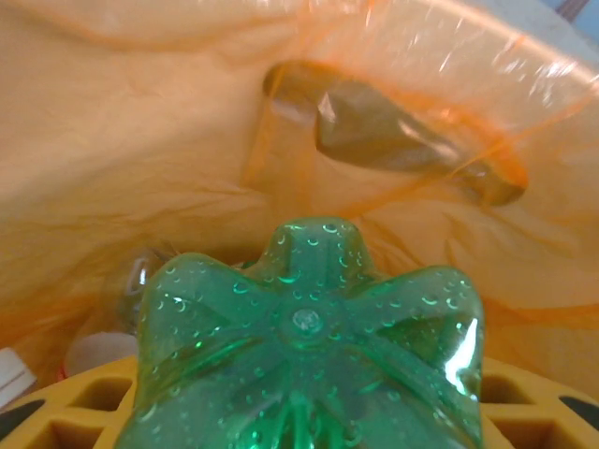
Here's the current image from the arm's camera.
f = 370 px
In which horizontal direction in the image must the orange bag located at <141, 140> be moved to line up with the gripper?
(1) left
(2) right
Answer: 2
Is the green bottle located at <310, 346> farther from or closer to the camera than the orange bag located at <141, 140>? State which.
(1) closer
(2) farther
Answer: 1
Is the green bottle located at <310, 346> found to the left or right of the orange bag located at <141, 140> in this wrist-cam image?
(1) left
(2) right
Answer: 2
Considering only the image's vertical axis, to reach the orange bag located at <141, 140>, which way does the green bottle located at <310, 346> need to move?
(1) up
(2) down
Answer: 1
